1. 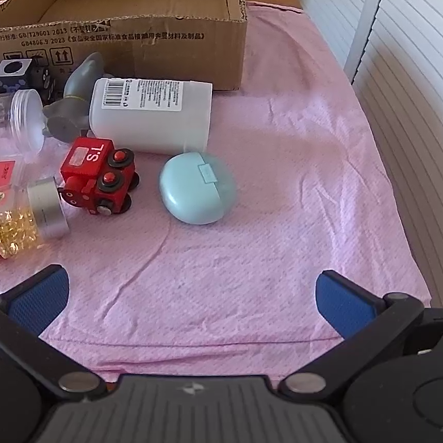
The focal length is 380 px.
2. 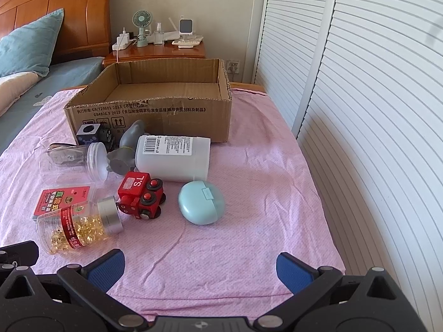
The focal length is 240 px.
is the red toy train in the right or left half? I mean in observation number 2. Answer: Left
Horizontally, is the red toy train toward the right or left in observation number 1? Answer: Left
